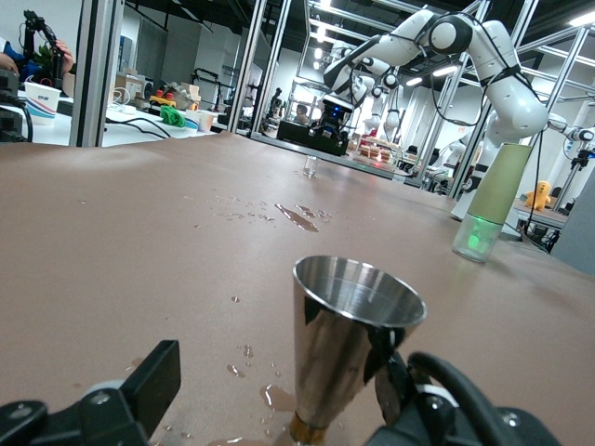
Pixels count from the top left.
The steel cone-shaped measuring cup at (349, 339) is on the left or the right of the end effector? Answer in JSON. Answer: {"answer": "right"}
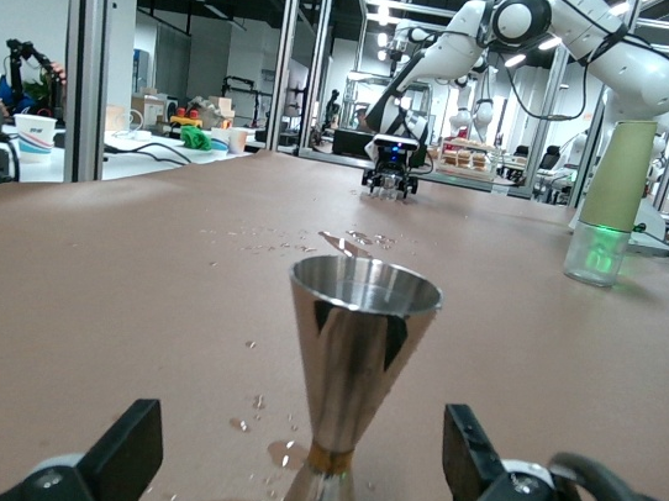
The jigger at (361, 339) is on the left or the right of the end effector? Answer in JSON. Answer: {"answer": "right"}
